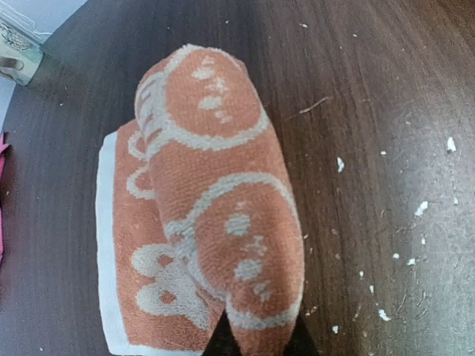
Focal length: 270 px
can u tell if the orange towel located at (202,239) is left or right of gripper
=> left
